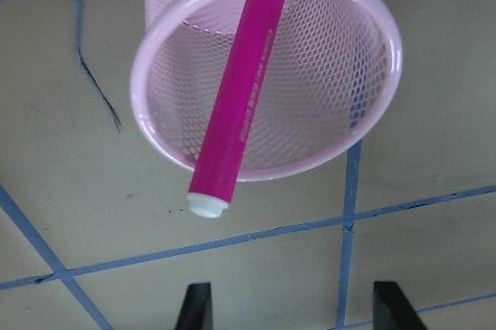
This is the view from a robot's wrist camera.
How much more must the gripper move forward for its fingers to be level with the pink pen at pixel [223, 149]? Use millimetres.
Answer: 11 millimeters
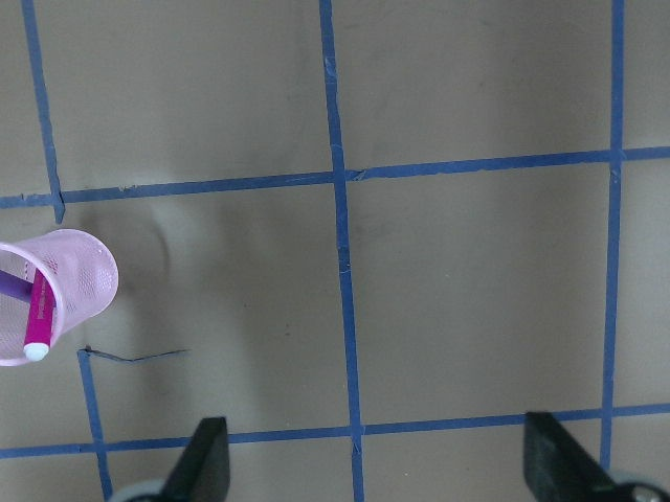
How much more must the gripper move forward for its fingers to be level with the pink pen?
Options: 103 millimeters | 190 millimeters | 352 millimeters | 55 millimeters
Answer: 190 millimeters
